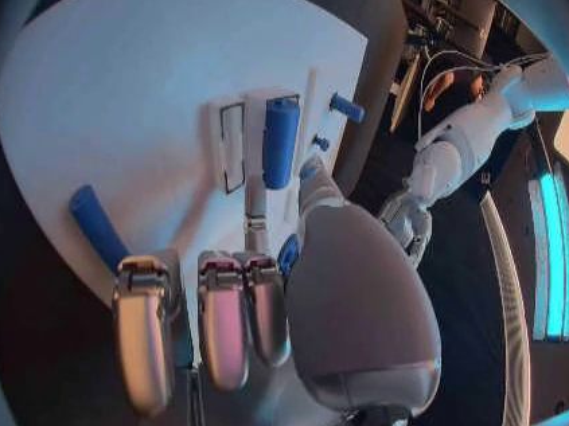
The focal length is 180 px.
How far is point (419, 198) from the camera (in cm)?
30.0
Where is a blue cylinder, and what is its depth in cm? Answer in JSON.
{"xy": [281, 116], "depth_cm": 11.8}
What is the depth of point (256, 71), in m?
0.111
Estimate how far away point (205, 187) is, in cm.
12.7
